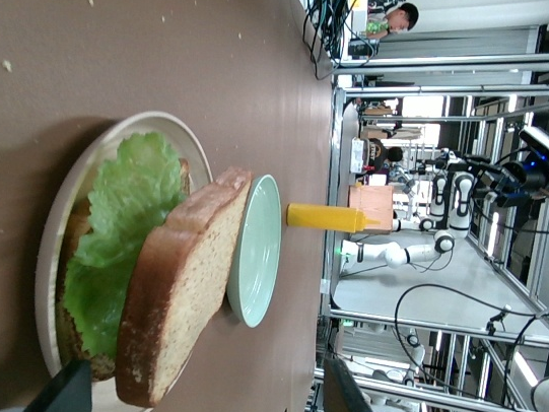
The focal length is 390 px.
Lining up with the sandwich — what's the left/right and up/down move for the gripper? -> 2.6 centimetres to the left; 4.5 centimetres up
Is the plate @ [256, 259] leftwards compared to the claw? True or false? -> False
How far must you still advance to be level with the plate @ [256, 259]? -> 41.4 centimetres
